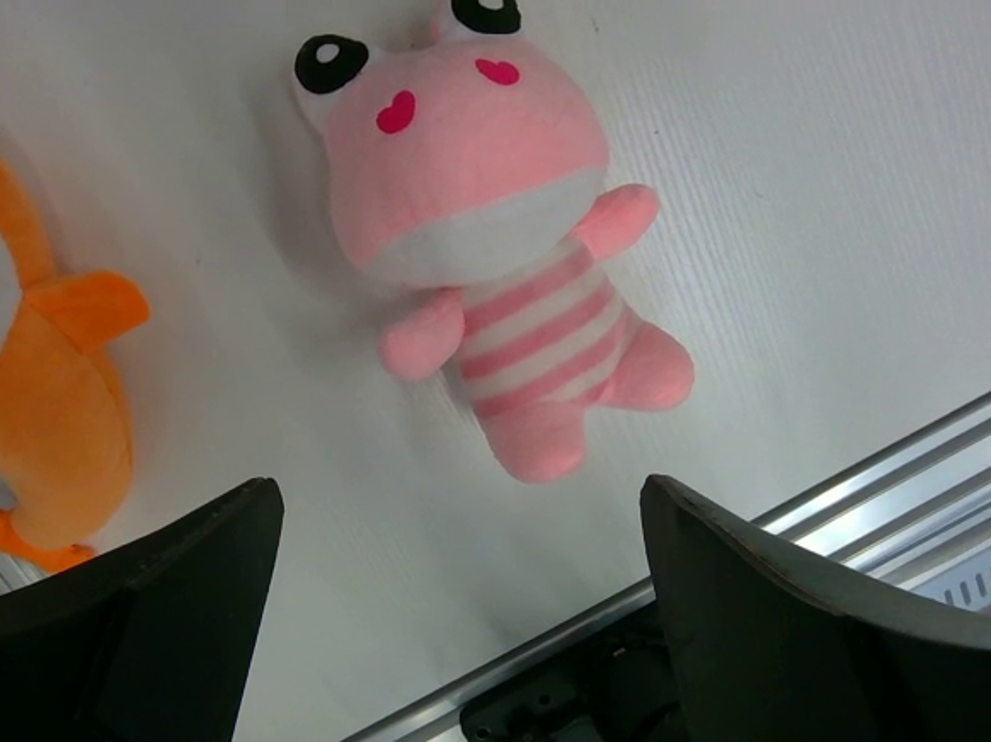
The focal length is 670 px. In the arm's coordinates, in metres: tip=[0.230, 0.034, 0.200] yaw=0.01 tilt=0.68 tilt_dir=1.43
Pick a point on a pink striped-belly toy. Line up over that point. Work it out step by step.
Pink striped-belly toy: at (489, 256)
Where the gripper would land: (419, 375)
Offset right in the picture ≈ 0.025 m
Offset up in the picture ≈ 0.055 m
Picture right, in the arm's axes = (cos(yaw), sin(yaw)) = (cos(0.01), sin(0.01)) = (1.000, 0.010)
Picture up, in the arm's axes = (-sin(yaw), cos(yaw)) = (-0.010, 1.000)
Move = offset right × picture right + offset up × picture up = 0.025 × (1.000, 0.010) + 0.055 × (-0.010, 1.000) = (0.024, 0.055) m
Target = tip + move = (0.230, 0.034) + (0.024, 0.055) = (0.254, 0.089) m
Distance to move = √(0.024² + 0.055²) = 0.060 m
Already lined up (within 0.02 m)? 0.060 ≥ 0.02, so no
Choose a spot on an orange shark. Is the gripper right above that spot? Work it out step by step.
Orange shark: at (21, 410)
Where the gripper would land: (419, 375)
Offset right in the picture ≈ -0.151 m
Offset up in the picture ≈ 0.001 m
Picture right, in the arm's axes = (cos(yaw), sin(yaw)) = (cos(0.01), sin(0.01)) = (1.000, 0.010)
Picture up, in the arm's axes = (-sin(yaw), cos(yaw)) = (-0.010, 1.000)
Move = offset right × picture right + offset up × picture up = -0.151 × (1.000, 0.010) + 0.001 × (-0.010, 1.000) = (-0.151, -0.001) m
Target = tip + move = (0.230, 0.034) + (-0.151, -0.001) = (0.079, 0.033) m
Distance to move = √((-0.151)² + (-0.001)²) = 0.151 m
Lined up (within 0.02 m)? 0.151 ≥ 0.02, so no
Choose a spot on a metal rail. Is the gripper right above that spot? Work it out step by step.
Metal rail: at (542, 656)
Where the gripper would land: (419, 375)
Offset right in the picture ≈ 0.068 m
Offset up in the picture ≈ -0.167 m
Picture right, in the arm's axes = (cos(yaw), sin(yaw)) = (cos(0.01), sin(0.01)) = (1.000, 0.010)
Picture up, in the arm's axes = (-sin(yaw), cos(yaw)) = (-0.010, 1.000)
Move = offset right × picture right + offset up × picture up = 0.068 × (1.000, 0.010) + (-0.167) × (-0.010, 1.000) = (0.070, -0.166) m
Target = tip + move = (0.230, 0.034) + (0.070, -0.166) = (0.300, -0.132) m
Distance to move = √(0.070² + (-0.166)²) = 0.180 m
Lined up (within 0.02 m)? 0.180 ≥ 0.02, so no
